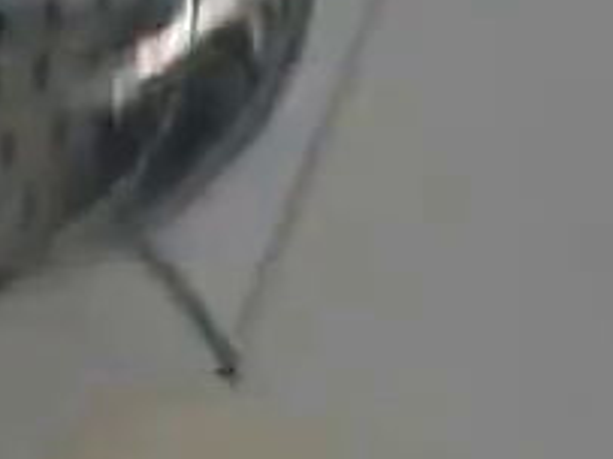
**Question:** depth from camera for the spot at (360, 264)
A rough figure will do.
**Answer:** 56 cm.

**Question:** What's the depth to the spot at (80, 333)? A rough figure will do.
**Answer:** 52 cm.

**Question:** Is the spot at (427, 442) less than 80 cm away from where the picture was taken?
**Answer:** Yes.

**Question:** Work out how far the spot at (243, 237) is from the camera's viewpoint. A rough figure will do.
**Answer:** 60 cm.

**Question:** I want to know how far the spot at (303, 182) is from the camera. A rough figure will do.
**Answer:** 62 cm.

